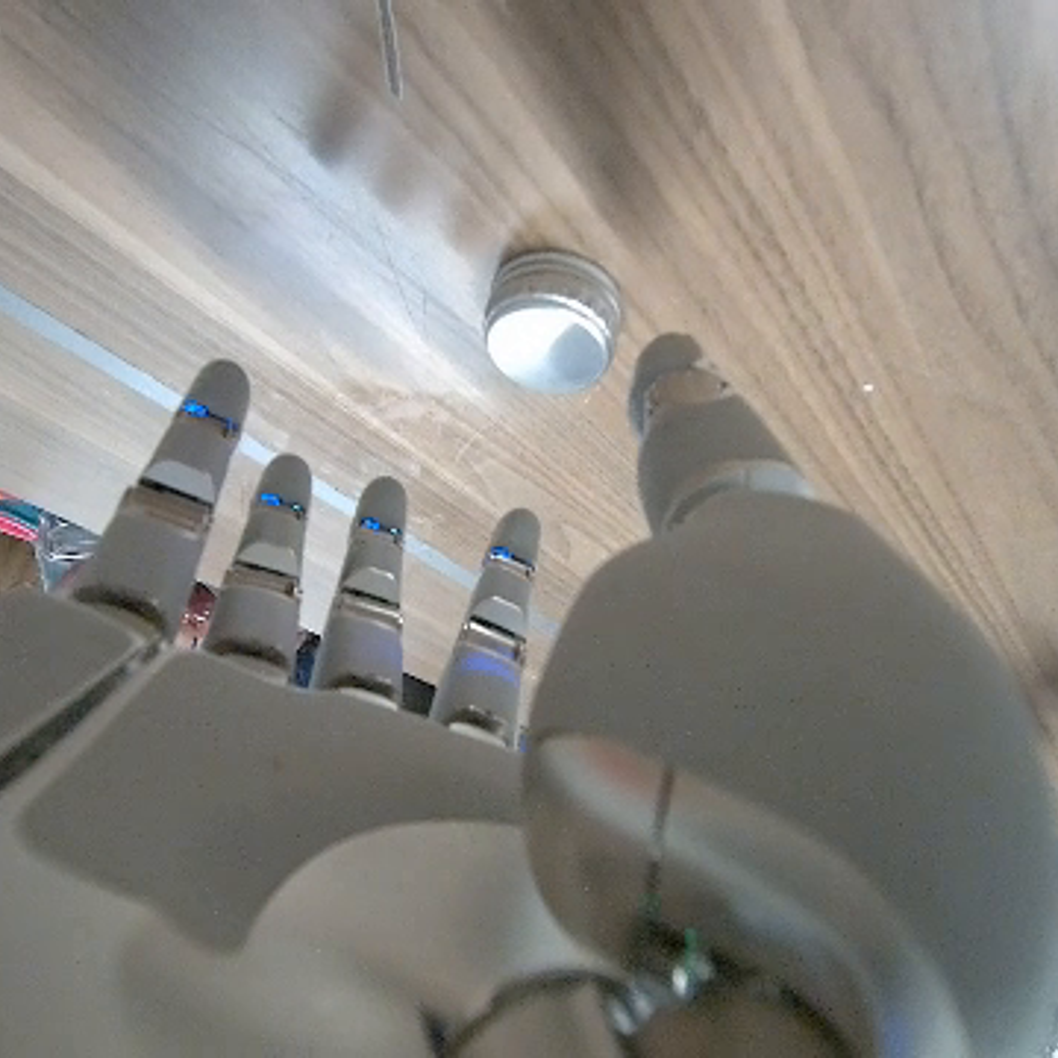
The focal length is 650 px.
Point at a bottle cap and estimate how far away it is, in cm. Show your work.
Position in the image: (553, 318)
Edge pixels: (485, 311), (618, 333)
Span in the image = sqrt((618 - 485)^2 + (333 - 311)^2) = 135 px
Physical span: about 3.5 cm
Distance = focal length * physical span / span in the image = 650 * 3.5 / 135 = 16.9 cm
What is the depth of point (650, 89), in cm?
12.7
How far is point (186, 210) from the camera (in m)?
0.182
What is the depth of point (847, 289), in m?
0.155
